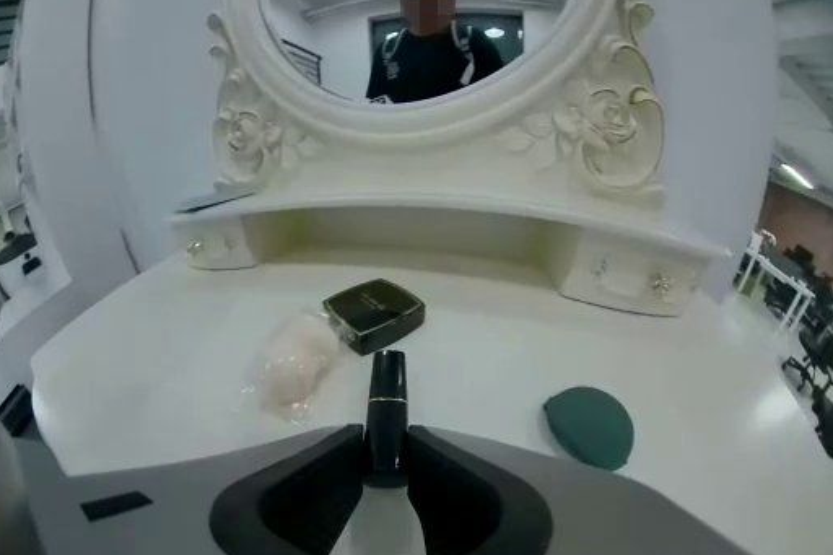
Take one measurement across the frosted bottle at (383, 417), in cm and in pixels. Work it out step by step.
Physical span ~ 2.0 cm
Edge pixels: (366, 417), (407, 417)
Apparent span = 407 - 366 = 41 px
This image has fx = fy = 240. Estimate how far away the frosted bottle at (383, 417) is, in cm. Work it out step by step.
Depth = focal length * physical span / apparent span = 240 * 2.0 / 41 = 11.7 cm
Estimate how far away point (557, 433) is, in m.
0.11
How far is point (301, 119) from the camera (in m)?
0.28
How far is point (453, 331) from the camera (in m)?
0.20
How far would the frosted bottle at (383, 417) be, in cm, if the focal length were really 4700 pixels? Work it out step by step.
Depth = focal length * physical span / apparent span = 4700 * 2.0 / 41 = 229.3 cm
